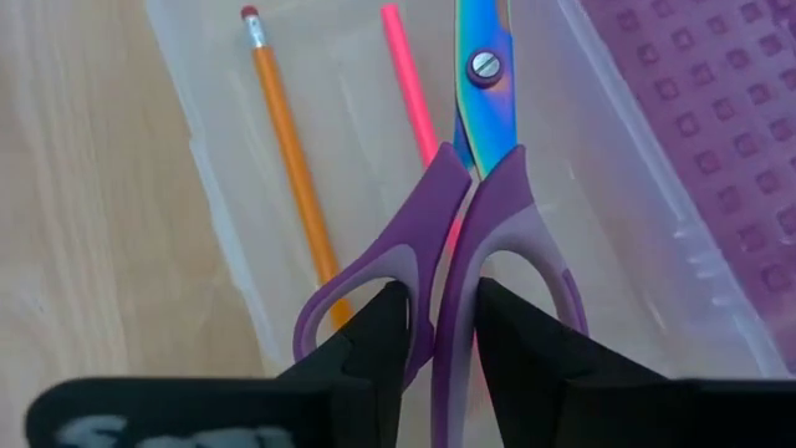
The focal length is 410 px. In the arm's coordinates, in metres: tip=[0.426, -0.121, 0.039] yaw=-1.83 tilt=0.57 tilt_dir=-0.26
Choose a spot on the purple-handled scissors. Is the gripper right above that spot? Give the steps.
Purple-handled scissors: pixel (500, 197)
Going straight down, the gripper lands at: (439, 295)
Offset right in the picture: about 0.014 m
Offset up in the picture: about 0.022 m
Picture right, in the arm's axes = (cos(yaw), sin(yaw)) = (cos(-1.83), sin(-1.83)) = (-0.256, -0.967)
Picture up, in the arm's axes = (-sin(yaw), cos(yaw)) = (0.967, -0.256)
Move = offset right * picture right + offset up * picture up = 0.014 * (-0.256, -0.967) + 0.022 * (0.967, -0.256) = (0.018, -0.019) m
Goal = tip + move = (0.426, -0.121) + (0.018, -0.019) = (0.444, -0.140) m
Distance to move = sqrt(0.018^2 + (-0.019)^2) = 0.026 m
Lined up (within 0.02 m)? 0.026 >= 0.02, so no
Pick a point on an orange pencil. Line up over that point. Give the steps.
Orange pencil: pixel (292, 157)
Going straight down, the gripper lands at: (439, 295)
Offset right in the picture: about -0.053 m
Offset up in the picture: about 0.054 m
Picture right, in the arm's axes = (cos(yaw), sin(yaw)) = (cos(-1.83), sin(-1.83)) = (-0.256, -0.967)
Picture up, in the arm's axes = (-sin(yaw), cos(yaw)) = (0.967, -0.256)
Move = offset right * picture right + offset up * picture up = -0.053 * (-0.256, -0.967) + 0.054 * (0.967, -0.256) = (0.066, 0.037) m
Goal = tip + move = (0.426, -0.121) + (0.066, 0.037) = (0.492, -0.084) m
Distance to move = sqrt(0.066^2 + 0.037^2) = 0.076 m
Lined up before moving (within 0.02 m)? 0.076 >= 0.02, so no
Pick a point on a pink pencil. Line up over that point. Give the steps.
Pink pencil: pixel (411, 81)
Going straight down, the gripper lands at: (439, 295)
Offset right in the picture: about -0.007 m
Offset up in the picture: about 0.087 m
Picture right, in the arm's axes = (cos(yaw), sin(yaw)) = (cos(-1.83), sin(-1.83)) = (-0.256, -0.967)
Picture up, in the arm's axes = (-sin(yaw), cos(yaw)) = (0.967, -0.256)
Move = offset right * picture right + offset up * picture up = -0.007 * (-0.256, -0.967) + 0.087 * (0.967, -0.256) = (0.086, -0.016) m
Goal = tip + move = (0.426, -0.121) + (0.086, -0.016) = (0.512, -0.137) m
Distance to move = sqrt(0.086^2 + (-0.016)^2) = 0.087 m
Lined up before moving (within 0.02 m)? 0.087 >= 0.02, so no
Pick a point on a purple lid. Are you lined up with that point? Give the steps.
Purple lid: pixel (697, 112)
Going straight down, the gripper lands at: (439, 295)
Offset right in the picture: about 0.111 m
Offset up in the picture: about 0.075 m
Picture right, in the arm's axes = (cos(yaw), sin(yaw)) = (cos(-1.83), sin(-1.83)) = (-0.256, -0.967)
Picture up, in the arm's axes = (-sin(yaw), cos(yaw)) = (0.967, -0.256)
Move = offset right * picture right + offset up * picture up = 0.111 * (-0.256, -0.967) + 0.075 * (0.967, -0.256) = (0.044, -0.127) m
Goal = tip + move = (0.426, -0.121) + (0.044, -0.127) = (0.470, -0.248) m
Distance to move = sqrt(0.044^2 + (-0.127)^2) = 0.134 m
Lined up (within 0.02 m)? 0.134 >= 0.02, so no
